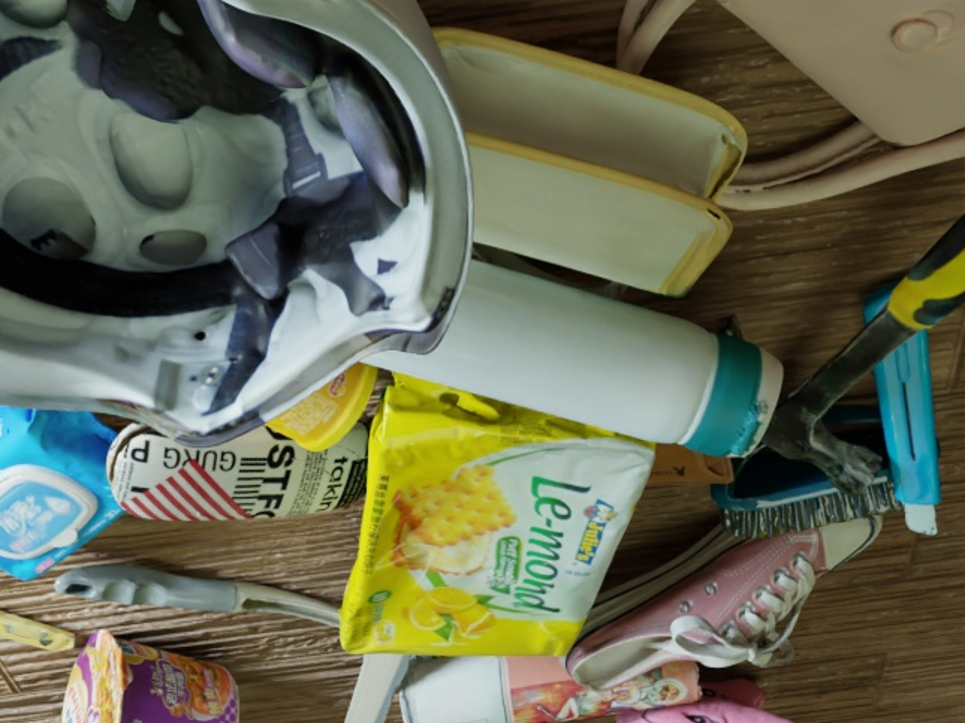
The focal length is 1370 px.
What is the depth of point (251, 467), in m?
0.759
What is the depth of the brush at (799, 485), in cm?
86.1
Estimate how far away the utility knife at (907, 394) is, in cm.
80.7
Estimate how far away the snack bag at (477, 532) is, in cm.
82.1
